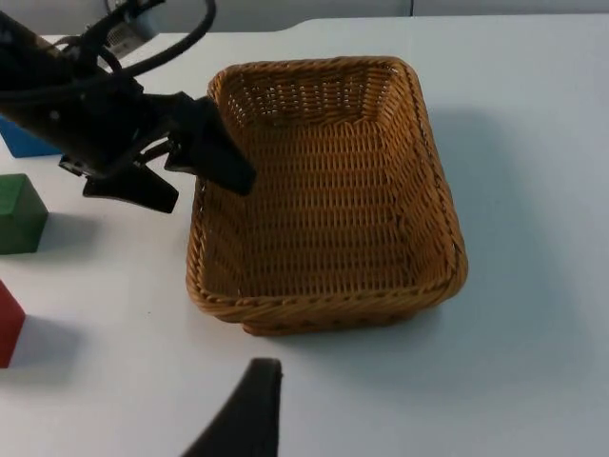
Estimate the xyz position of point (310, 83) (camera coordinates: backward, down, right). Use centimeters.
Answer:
(-57.8, -16.1, 0.7)

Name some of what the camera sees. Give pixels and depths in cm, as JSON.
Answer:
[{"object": "blue cube", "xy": [24, 142], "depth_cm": 58.4}]

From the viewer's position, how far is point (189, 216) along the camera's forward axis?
53.7 cm

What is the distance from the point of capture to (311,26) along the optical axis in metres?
0.741

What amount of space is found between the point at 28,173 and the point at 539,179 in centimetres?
49.7

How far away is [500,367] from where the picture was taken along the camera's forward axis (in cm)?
42.5

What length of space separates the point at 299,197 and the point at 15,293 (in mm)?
256

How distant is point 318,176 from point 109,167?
0.218 meters

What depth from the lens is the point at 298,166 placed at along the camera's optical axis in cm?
56.8

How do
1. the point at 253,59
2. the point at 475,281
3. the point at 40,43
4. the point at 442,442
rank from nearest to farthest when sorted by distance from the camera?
the point at 40,43 < the point at 442,442 < the point at 475,281 < the point at 253,59

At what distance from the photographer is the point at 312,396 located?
41.7 centimetres

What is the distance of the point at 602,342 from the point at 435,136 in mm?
258

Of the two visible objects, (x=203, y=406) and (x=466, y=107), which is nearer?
(x=203, y=406)

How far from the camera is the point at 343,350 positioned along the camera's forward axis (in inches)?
17.29

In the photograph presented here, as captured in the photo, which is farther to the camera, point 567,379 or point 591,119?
point 591,119

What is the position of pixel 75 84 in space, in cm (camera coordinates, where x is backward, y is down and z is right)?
(-35.0, -9.6, -13.6)

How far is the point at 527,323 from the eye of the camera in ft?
1.471

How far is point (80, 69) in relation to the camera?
370 millimetres
